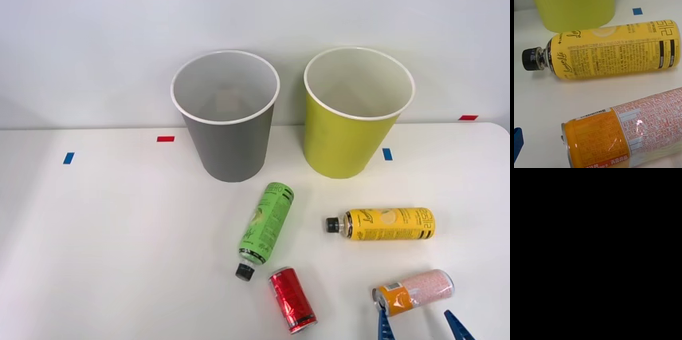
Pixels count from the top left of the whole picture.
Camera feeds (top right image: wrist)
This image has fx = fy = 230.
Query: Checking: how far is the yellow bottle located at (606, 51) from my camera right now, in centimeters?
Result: Approx. 27.6 centimeters.
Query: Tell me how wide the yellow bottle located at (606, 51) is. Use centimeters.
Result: Approx. 7.0 centimeters.
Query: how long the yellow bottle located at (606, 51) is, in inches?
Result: Approx. 8.1 inches.
